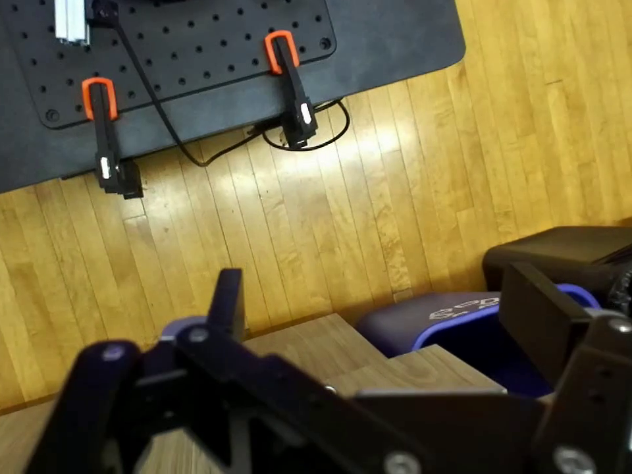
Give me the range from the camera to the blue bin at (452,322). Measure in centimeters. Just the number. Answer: 85.5
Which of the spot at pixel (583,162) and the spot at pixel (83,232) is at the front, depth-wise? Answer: spot at pixel (83,232)
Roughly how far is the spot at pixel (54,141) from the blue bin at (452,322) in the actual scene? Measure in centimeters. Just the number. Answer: 68.0
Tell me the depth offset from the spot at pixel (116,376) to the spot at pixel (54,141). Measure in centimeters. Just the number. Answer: 33.9
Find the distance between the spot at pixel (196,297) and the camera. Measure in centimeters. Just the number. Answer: 120.4
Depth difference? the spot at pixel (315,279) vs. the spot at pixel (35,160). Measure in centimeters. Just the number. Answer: 83.8
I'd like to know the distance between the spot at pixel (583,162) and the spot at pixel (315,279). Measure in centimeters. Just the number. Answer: 82.9
